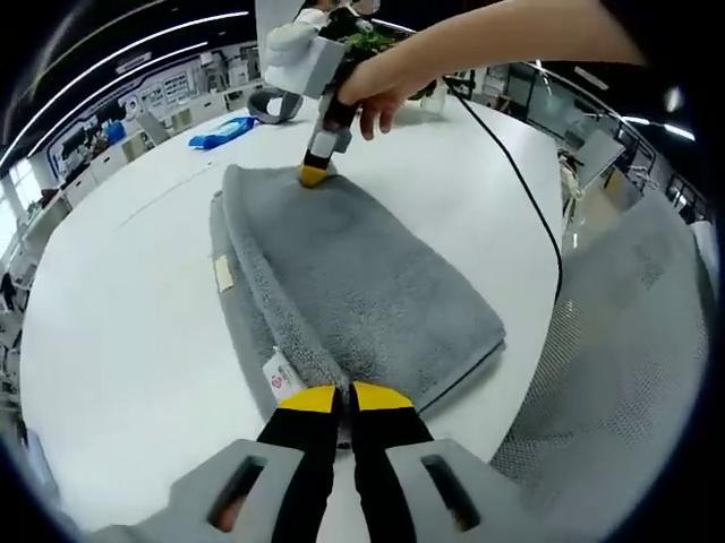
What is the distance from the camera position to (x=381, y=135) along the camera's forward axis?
459 millimetres

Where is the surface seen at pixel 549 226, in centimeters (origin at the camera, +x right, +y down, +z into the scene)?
(31.4, -7.7, 27.9)

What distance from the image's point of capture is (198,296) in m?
0.194

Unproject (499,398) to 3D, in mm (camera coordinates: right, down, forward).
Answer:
(112, 94, 140)

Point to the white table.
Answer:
(125, 328)

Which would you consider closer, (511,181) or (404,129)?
(511,181)

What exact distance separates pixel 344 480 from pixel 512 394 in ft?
0.456

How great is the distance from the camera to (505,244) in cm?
24.5

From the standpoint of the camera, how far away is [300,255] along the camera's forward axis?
0.679 ft

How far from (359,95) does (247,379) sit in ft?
0.819

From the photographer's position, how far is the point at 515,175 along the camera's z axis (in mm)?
384

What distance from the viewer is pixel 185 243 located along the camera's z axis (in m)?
0.241

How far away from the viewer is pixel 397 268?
18.1cm

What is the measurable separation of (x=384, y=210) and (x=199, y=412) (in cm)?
25.6

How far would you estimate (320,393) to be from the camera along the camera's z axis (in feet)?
0.317

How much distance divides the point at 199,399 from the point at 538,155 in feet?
3.168

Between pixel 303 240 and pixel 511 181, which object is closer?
pixel 303 240

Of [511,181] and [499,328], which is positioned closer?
[499,328]

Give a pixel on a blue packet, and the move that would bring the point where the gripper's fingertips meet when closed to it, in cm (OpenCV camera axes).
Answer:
(222, 132), offset (-32.9, -41.3, 34.3)

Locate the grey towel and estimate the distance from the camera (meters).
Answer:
[351, 283], 0.177 meters
